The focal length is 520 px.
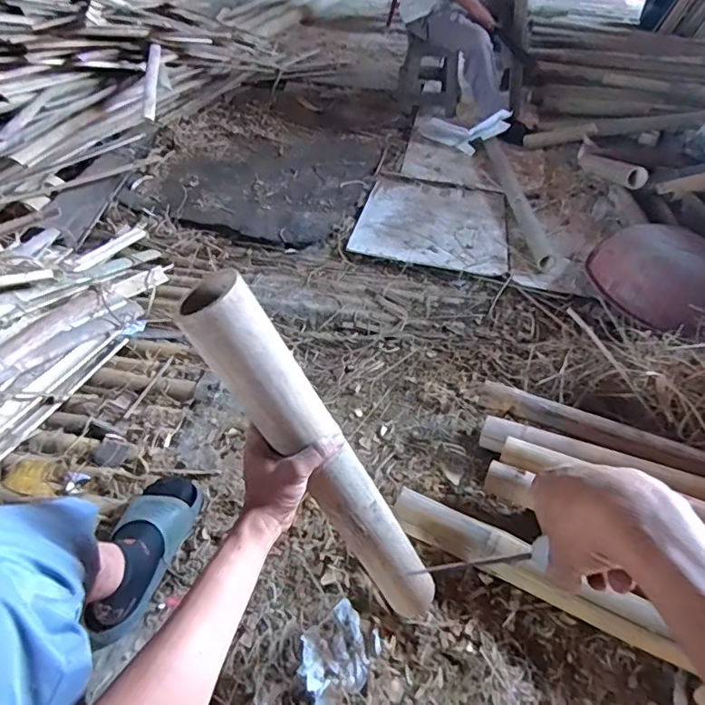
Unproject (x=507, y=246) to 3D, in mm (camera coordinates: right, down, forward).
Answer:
(510, -349, 1714)

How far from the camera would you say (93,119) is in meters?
1.857

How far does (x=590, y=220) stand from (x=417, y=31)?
130.0cm

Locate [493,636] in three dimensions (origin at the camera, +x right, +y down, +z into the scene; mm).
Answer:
(218, 440, 810)

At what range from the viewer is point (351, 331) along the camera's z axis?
4.529 ft

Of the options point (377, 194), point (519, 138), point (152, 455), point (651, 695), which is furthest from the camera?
point (519, 138)

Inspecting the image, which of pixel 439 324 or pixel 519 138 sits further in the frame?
pixel 519 138

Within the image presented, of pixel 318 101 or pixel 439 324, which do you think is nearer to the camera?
pixel 439 324

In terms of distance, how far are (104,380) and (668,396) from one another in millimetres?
1254

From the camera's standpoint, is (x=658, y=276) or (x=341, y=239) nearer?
(x=658, y=276)

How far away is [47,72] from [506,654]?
2.228m

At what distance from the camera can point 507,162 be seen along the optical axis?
2219mm

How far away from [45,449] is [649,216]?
2.098 metres

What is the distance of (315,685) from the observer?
0.768 m

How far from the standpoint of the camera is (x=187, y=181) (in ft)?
6.194

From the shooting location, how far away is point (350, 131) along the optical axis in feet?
7.847

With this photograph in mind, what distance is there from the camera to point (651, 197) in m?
1.994

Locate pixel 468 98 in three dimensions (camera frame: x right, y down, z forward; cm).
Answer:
(58.3, -128.4, 263.8)

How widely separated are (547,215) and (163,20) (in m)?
1.625

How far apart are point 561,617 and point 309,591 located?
0.408 meters

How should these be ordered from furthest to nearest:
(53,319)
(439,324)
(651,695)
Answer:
(439,324) > (53,319) > (651,695)

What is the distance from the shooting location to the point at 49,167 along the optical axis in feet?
5.979

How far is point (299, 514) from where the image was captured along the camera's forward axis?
98.0 centimetres
